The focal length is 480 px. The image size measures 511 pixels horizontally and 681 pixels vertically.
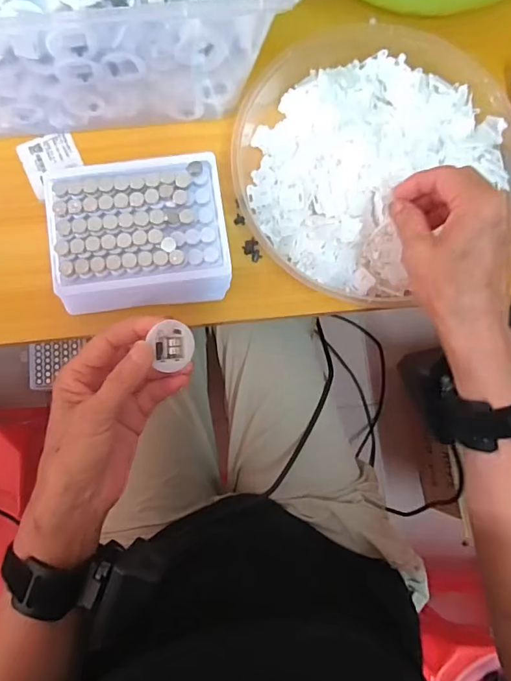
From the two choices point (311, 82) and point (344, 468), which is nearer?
point (311, 82)

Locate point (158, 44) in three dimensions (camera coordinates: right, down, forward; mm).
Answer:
(-69, -201, 329)

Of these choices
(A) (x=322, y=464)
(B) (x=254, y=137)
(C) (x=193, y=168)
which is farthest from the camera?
(A) (x=322, y=464)

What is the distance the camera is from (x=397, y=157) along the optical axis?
1.345 feet

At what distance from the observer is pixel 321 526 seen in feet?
1.491

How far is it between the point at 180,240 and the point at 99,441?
0.530ft

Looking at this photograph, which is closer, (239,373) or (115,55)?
(115,55)

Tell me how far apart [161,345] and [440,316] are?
0.174m

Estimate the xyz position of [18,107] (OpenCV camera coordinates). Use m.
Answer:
(-0.191, -0.186, 0.369)

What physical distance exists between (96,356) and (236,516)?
22.4 cm

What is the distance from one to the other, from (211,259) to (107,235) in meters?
0.079

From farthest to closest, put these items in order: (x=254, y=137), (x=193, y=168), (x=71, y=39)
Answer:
1. (x=254, y=137)
2. (x=193, y=168)
3. (x=71, y=39)

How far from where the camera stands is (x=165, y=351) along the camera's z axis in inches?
11.98

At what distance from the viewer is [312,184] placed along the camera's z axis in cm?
41.1

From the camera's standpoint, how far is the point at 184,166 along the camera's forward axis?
36.6 cm

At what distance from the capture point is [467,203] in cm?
31.5

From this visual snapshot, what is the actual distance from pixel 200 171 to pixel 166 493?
314 mm

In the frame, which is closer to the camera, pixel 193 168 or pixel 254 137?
pixel 193 168

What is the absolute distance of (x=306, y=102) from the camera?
0.433 m

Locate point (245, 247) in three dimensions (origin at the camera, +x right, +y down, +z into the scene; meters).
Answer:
(-0.012, -0.080, 0.422)

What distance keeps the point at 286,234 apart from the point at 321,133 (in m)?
0.093

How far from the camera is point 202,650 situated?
0.956 ft

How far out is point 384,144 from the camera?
0.414 metres
